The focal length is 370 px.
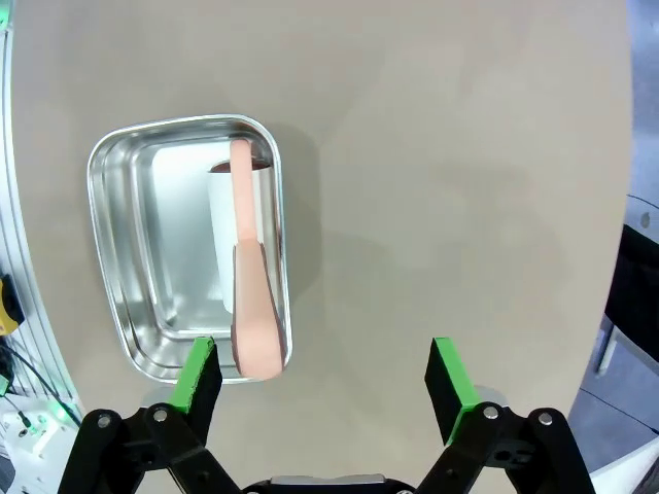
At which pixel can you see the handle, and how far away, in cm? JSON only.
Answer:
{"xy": [252, 298], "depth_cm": 16.7}

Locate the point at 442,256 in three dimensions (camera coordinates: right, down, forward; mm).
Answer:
(93, 2, 302)

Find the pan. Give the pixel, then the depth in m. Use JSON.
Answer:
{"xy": [104, 258], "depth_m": 0.218}

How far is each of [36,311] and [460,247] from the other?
1.885 ft

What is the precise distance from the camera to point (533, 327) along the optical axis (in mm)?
338

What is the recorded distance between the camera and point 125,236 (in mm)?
250

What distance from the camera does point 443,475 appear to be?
2.84 inches

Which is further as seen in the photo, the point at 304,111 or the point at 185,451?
the point at 304,111

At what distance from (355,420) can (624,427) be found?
101.59 inches

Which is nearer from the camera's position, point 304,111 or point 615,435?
point 304,111

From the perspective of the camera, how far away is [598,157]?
0.940ft

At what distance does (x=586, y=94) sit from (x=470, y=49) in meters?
0.13

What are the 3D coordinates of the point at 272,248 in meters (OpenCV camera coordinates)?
(-0.037, -0.003, 0.234)

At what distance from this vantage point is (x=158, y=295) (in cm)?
28.6

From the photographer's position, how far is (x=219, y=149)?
257mm

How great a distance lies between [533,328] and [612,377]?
1917mm

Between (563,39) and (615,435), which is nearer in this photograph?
(563,39)

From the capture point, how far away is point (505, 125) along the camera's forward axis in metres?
0.27

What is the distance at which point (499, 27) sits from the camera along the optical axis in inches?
9.59
